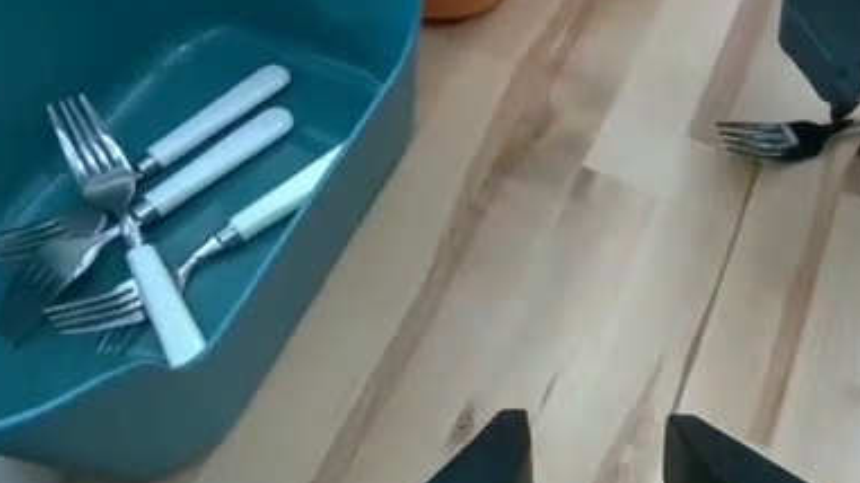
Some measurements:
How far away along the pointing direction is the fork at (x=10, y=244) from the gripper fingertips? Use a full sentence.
The remaining forward travel before the fingers are even with the fork at (x=10, y=244) is 9.0 inches.
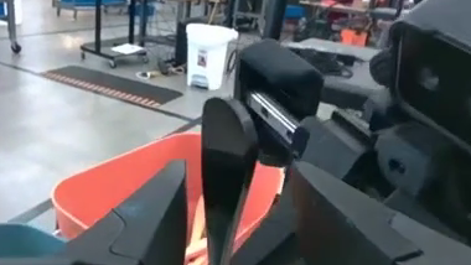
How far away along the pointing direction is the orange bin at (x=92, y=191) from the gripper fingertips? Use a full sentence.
The remaining forward travel before the fingers are even with the orange bin at (x=92, y=191) is 13.2 inches.
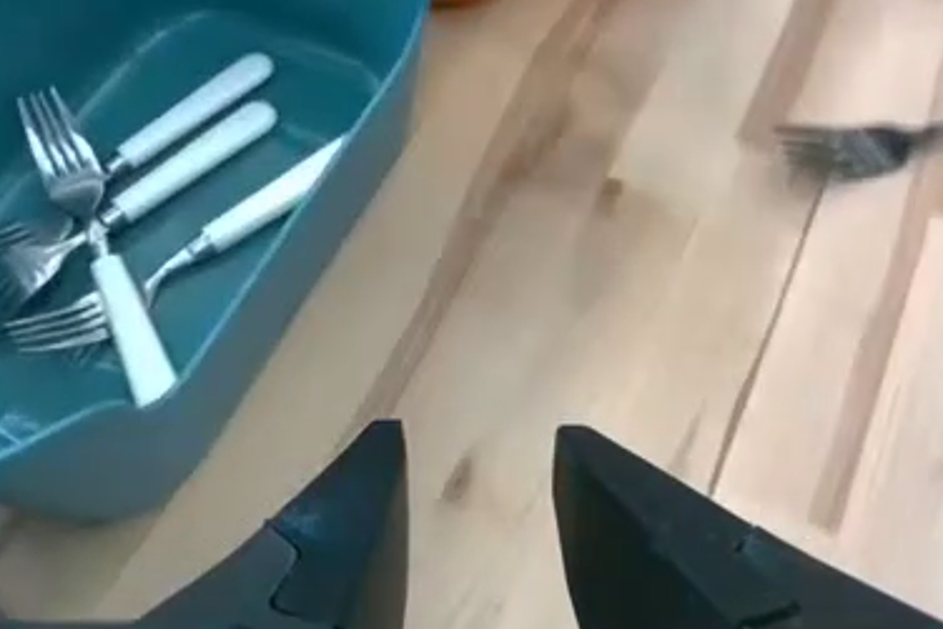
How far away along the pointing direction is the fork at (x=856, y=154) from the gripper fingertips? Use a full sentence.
The remaining forward travel before the fingers are even with the fork at (x=856, y=154) is 10.5 inches.
